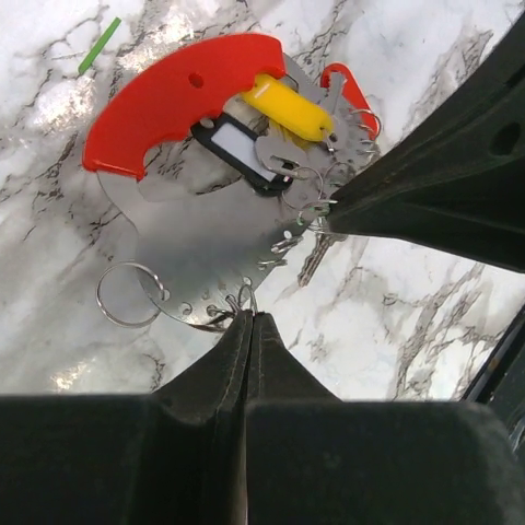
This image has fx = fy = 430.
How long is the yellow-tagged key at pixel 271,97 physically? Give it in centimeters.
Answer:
3.9 centimeters
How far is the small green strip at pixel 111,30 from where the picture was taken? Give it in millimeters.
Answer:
169 millimeters
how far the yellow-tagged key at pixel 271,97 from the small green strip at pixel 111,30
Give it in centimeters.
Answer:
7.0 centimeters
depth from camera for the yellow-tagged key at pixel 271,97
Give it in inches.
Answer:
7.5 inches
